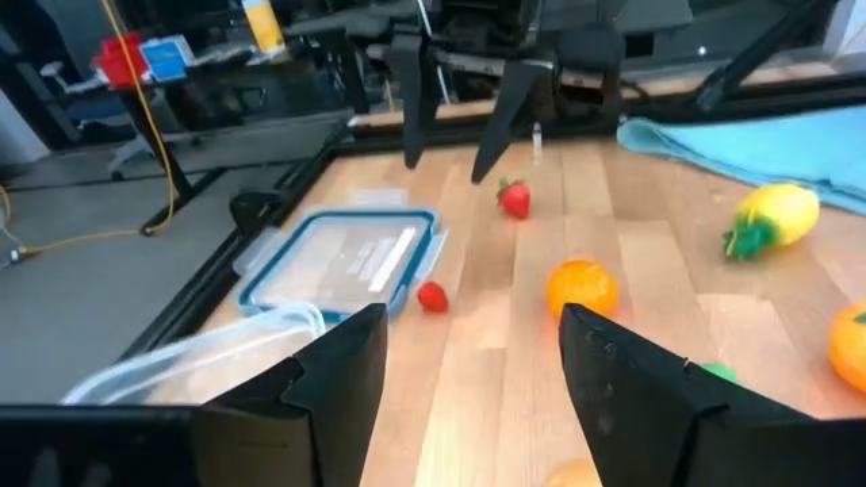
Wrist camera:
### Would a right-to-left scan of this photo reach the strawberry at x=512, y=195 before the lid at x=344, y=264?
Yes

### Would a small rightward shift of the gripper, as seen by the wrist camera, take it toward or away from the lid at x=344, y=264?
Away from

### Swiping the strawberry at x=512, y=195 away from the gripper: left or right, from the camera's view?
Right

